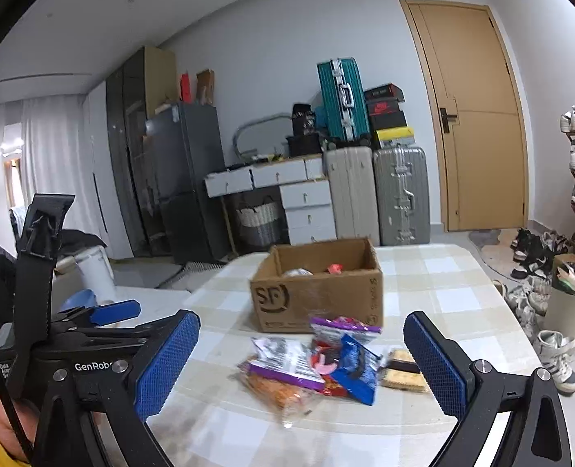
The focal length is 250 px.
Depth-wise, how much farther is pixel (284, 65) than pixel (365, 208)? 0.33 meters
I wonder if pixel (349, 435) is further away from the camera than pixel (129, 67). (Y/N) N
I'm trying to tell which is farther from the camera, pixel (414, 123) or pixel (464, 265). Pixel (414, 123)
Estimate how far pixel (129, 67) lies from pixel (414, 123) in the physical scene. 3.05 meters
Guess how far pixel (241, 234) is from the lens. 2.11 meters
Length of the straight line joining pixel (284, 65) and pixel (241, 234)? 1.62 meters
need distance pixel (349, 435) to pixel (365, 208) 1.56 meters
